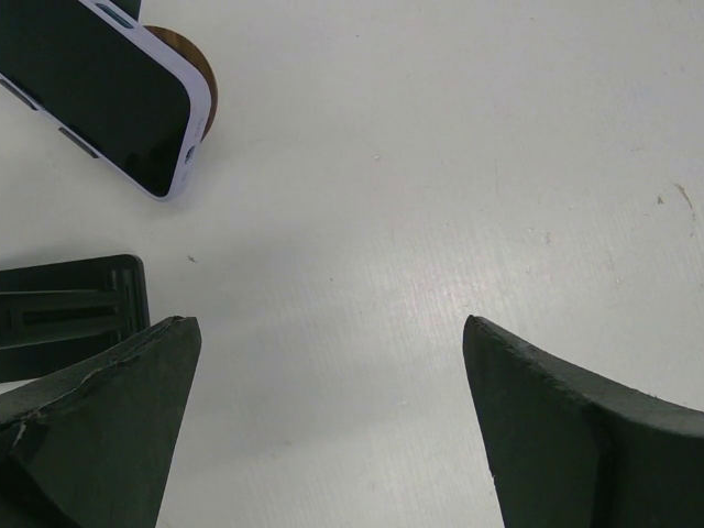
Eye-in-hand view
1. Can you tell if the spot at pixel 153,451 is closer to the camera than the spot at pixel 209,468?
Yes
2. i need the depth for the spot at pixel 411,453
29.7 cm
3. What is the direct line distance between the spot at pixel 153,451 and the spot at pixel 326,201?
21.6 cm
4. The spot at pixel 540,111 is how far from the camera?
31.7 cm
5. Depth reading at the spot at pixel 326,201?
30.8 cm
6. The spot at pixel 448,355 — depth?
30.3 cm
7. How far would I have to move to get from the spot at pixel 540,111 to the spot at pixel 411,453 in a straight line?
23.5 cm
